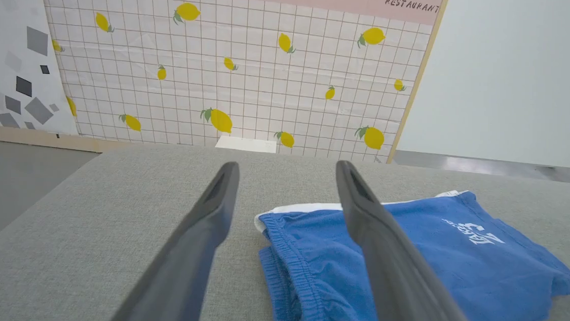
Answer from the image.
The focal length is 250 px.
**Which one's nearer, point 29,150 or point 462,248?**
The nearer one is point 462,248.

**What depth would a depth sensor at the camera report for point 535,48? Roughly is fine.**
It's 96 cm away.

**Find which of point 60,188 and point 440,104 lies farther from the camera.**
Point 440,104 lies farther out.

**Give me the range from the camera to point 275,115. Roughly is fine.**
Its depth is about 90 cm.

